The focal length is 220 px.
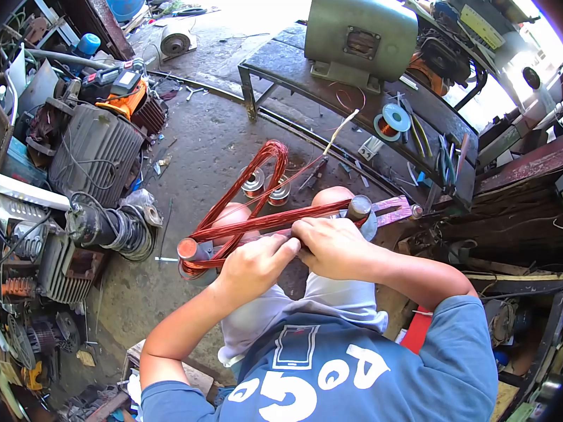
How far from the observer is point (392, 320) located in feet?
2.793

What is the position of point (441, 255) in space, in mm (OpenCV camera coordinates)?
(888, 243, 934)

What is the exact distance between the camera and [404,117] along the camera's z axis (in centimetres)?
54.0

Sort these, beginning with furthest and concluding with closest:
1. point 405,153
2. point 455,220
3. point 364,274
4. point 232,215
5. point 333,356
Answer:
point 455,220
point 405,153
point 232,215
point 333,356
point 364,274

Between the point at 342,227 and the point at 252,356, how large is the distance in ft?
1.014

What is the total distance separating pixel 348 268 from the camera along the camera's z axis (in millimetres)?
277

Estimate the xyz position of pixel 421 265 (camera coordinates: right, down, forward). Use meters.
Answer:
(0.218, 0.084, 0.278)

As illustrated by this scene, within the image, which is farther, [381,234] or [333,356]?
[381,234]

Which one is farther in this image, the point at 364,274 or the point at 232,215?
the point at 232,215

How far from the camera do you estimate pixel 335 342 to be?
320 mm

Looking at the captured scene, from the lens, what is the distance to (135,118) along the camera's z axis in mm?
771

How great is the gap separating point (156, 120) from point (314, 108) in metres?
0.822

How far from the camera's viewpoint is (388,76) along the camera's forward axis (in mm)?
533

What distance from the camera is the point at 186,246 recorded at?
32.1cm

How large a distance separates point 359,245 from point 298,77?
0.604 meters

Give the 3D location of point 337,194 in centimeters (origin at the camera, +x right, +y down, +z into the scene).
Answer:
(12.3, -3.5, 46.1)

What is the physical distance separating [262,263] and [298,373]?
7.98 inches

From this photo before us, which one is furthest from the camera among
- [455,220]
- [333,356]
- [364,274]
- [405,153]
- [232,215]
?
[455,220]

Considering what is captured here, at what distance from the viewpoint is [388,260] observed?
28.4 centimetres

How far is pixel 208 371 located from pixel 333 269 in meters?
0.916

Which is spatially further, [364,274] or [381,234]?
[381,234]

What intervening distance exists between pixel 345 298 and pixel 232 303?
248mm

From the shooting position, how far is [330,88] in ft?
2.039
